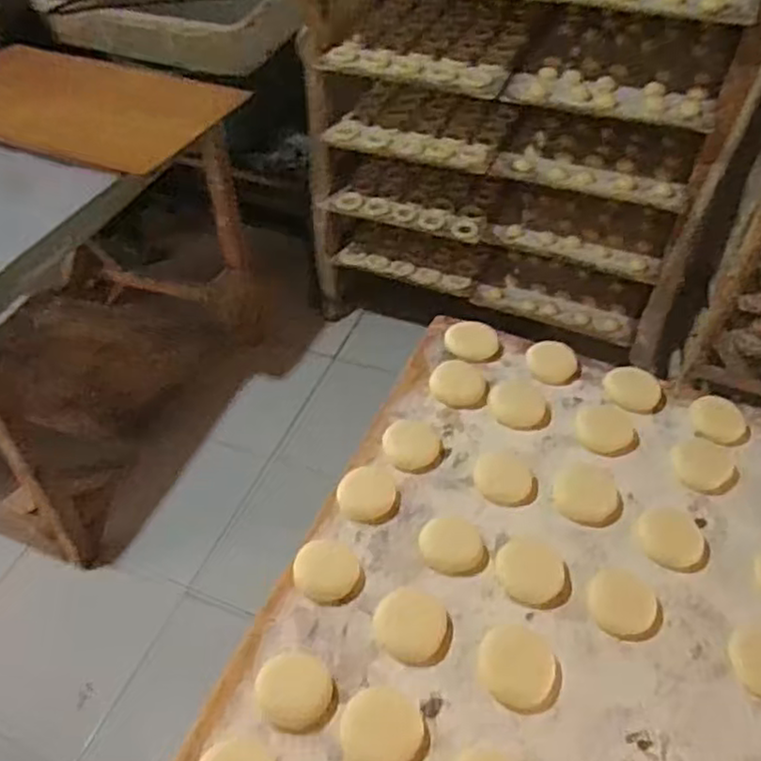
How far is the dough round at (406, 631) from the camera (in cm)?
49.0
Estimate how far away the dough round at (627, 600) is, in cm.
50.6
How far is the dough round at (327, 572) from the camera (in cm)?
52.0
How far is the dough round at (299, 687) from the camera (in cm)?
45.5
